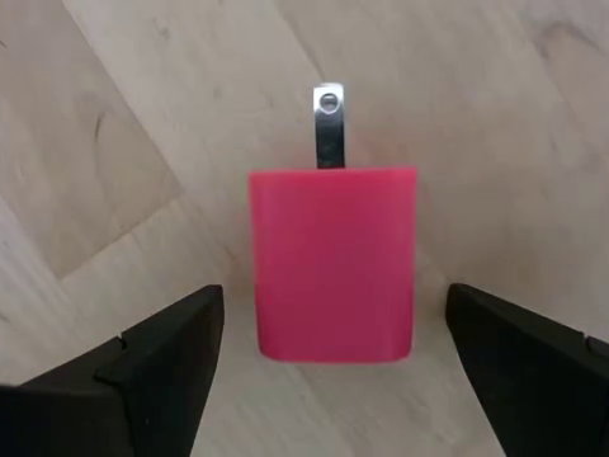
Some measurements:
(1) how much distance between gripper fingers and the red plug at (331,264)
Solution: 3.8 centimeters
